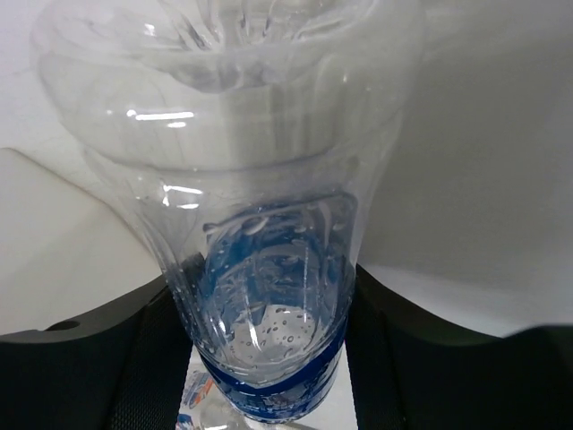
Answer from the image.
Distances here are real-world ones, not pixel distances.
Input: Please give distance of pixel 168,304 from pixel 395,34.
Output: 93 millimeters
Input: Pixel 370,238 is how far from the camera?
Output: 137 millimeters
Input: What's the distance from my viewpoint to pixel 95,143?
Output: 157 millimeters
Input: distance camera pixel 36,23
Output: 123 millimeters
Input: Distance between pixel 203,211 and pixel 370,238 please
Output: 72 millimeters
Input: Where along the depth axis is pixel 203,211, counting from the camera?
Output: 154 millimeters
Input: In this image, is pixel 168,304 over 200 millimeters away from the camera? True or false?
Output: false
